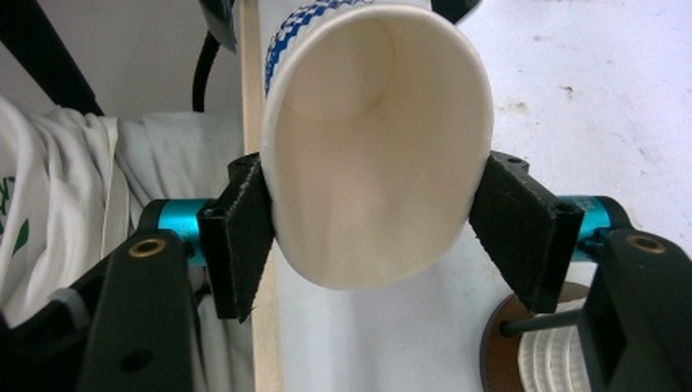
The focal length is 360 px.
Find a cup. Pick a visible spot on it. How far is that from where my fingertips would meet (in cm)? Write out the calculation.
Where the fingertips would meet: at (373, 216), depth ≈ 11.2 cm
Cup: at (377, 118), depth ≈ 16.7 cm
Forward = object depth - fingertip depth = 16.7 - 11.2 = 5.5 cm
Right of the fingertips ≈ 0.6 cm
Down from the fingertips ≈ -4.3 cm
Total distance = sqrt(forward^2 + right^2 + down^2) = sqrt(5.5^2 + 0.6^2 + (-4.3)^2) = 7.0 cm
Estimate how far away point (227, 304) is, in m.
0.079
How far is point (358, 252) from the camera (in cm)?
12.5
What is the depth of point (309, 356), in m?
0.207
